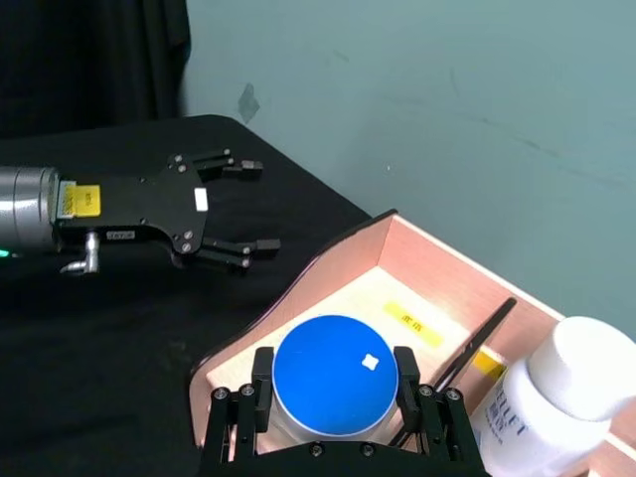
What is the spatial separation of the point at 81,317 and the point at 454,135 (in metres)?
0.421

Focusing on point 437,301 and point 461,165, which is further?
point 461,165

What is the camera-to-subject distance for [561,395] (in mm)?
153

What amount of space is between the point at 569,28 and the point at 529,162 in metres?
0.116

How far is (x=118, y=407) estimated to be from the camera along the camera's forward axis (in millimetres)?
297

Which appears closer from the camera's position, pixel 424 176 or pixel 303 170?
pixel 424 176

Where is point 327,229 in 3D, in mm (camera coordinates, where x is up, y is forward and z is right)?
(13, 530, 16)

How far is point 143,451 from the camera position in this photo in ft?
0.903

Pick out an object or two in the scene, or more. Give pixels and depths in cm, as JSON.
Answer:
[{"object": "lid", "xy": [335, 376], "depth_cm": 15.3}]

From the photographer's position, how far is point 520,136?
381mm

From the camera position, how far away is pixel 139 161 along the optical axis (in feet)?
1.955

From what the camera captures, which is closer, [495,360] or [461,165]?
[495,360]

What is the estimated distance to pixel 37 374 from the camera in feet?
1.020

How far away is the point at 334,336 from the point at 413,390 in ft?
0.122

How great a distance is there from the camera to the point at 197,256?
276 millimetres

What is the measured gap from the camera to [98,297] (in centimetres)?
37.9

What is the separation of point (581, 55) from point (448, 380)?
0.298 metres

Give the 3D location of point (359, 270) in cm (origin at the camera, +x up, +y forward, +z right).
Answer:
(-2.6, 32.1, 3.6)
